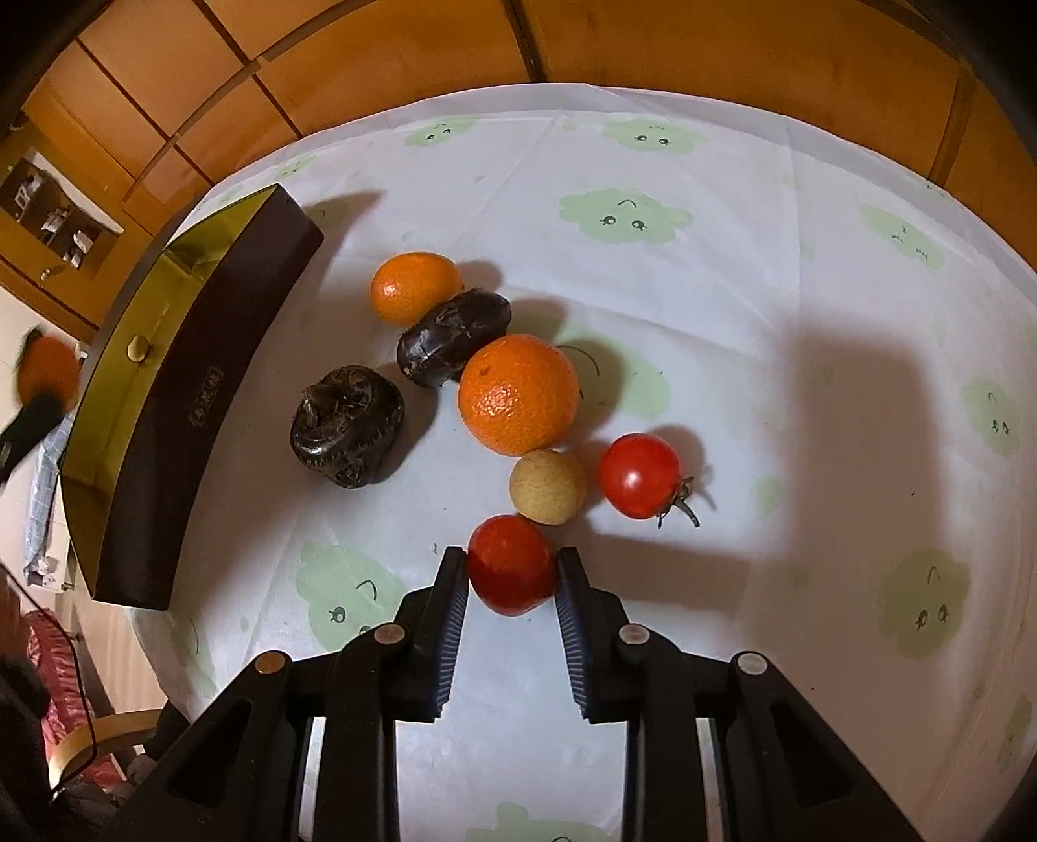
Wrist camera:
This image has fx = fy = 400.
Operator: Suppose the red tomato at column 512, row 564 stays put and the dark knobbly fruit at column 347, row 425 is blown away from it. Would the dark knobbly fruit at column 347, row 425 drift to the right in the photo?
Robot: no
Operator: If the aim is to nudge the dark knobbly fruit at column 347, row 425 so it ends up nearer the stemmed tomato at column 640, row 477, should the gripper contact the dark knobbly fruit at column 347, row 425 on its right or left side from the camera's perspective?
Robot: left
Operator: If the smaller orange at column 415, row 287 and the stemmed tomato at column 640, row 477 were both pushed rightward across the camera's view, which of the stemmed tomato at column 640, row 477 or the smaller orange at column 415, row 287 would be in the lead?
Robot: the stemmed tomato
